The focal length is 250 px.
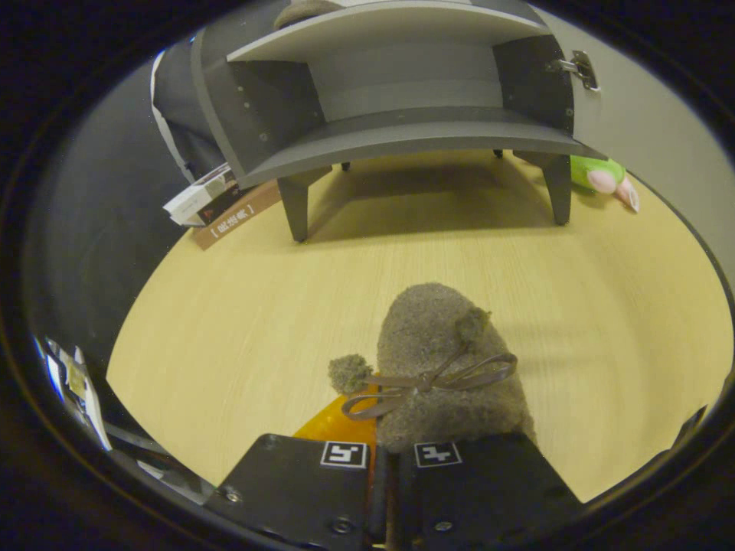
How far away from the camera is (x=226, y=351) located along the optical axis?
0.700ft

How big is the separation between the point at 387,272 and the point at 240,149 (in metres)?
0.219

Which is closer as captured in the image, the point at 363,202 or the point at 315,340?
the point at 315,340

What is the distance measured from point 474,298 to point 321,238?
0.206m

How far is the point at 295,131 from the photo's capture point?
0.948 ft

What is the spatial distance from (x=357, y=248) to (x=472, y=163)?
0.995 ft

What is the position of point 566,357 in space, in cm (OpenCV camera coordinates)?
(14.8, 7.1, 13.0)

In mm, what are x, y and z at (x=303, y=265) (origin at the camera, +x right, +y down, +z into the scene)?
(-75, -14, 284)

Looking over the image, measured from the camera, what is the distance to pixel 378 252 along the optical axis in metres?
0.268

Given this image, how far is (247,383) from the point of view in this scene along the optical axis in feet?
0.595

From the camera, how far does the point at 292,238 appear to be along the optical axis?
1.095ft

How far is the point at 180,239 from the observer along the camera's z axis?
0.496 meters

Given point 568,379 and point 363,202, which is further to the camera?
point 363,202

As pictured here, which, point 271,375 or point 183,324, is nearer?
point 271,375

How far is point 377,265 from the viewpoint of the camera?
25.2 cm

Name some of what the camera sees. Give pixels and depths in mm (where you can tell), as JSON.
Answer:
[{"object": "small pompom", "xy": [348, 373]}, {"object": "fuzzy grey-brown shoe", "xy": [439, 359]}, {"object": "green plush toy", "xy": [602, 177]}, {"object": "grey shoe cabinet", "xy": [396, 129], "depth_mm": 216}]

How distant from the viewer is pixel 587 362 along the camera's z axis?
11.8 centimetres

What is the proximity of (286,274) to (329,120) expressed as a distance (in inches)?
14.27
